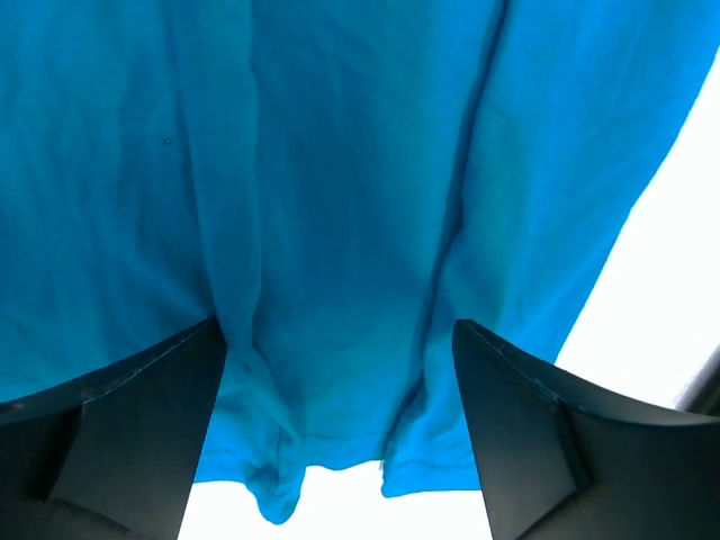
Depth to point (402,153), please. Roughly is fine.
127 millimeters.
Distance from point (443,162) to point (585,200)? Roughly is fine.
54 millimeters.
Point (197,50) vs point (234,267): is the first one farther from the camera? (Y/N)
N.
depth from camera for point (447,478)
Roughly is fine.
212 millimeters.
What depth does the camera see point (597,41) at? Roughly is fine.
122 millimeters.
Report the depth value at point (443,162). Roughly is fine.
131 millimeters.
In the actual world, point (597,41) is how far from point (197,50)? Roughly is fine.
108 millimeters.
